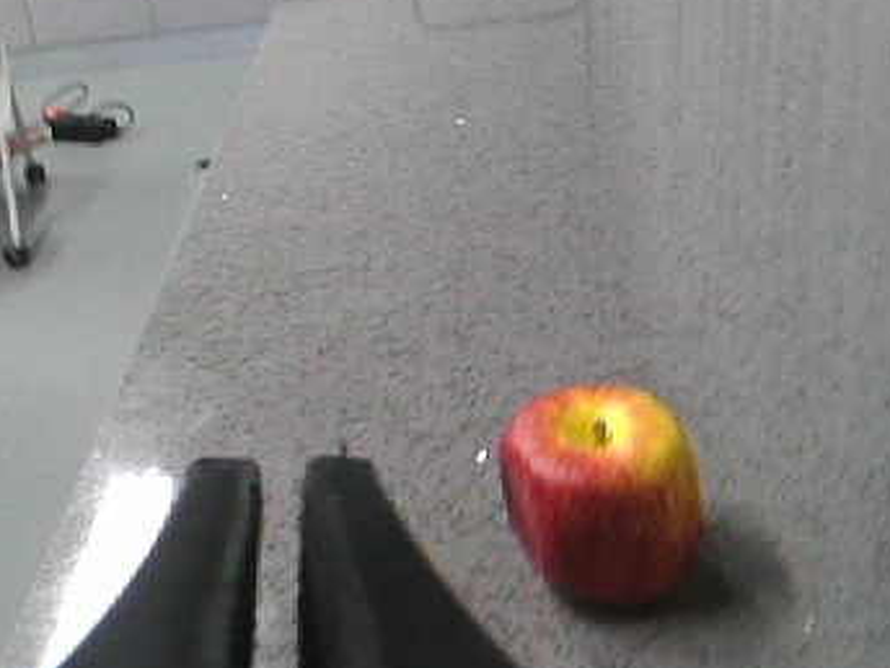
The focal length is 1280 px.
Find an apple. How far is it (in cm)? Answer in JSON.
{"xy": [601, 495], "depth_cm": 43.0}
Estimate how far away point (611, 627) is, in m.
0.451
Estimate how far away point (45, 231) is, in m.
3.032
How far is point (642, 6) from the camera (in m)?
1.105
